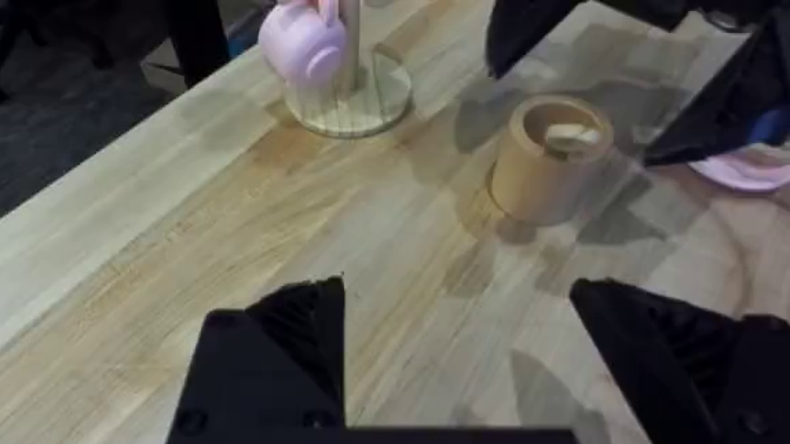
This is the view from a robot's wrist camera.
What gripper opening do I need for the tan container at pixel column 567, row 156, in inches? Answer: roughly 2.2 inches
